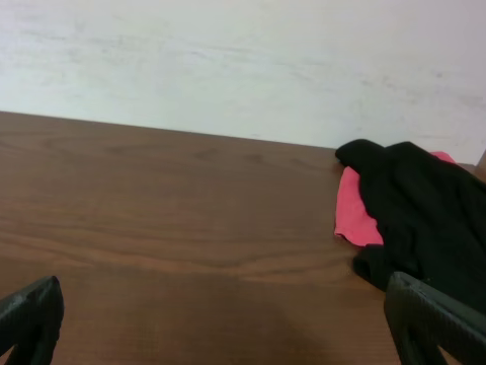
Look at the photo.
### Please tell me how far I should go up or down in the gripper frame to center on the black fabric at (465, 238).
In the end effector's frame, the vertical correction needed to align with the black fabric at (465, 238) is 16.0 centimetres down.

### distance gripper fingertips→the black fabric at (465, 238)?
The fingertips are 43.2 centimetres from the black fabric at (465, 238).

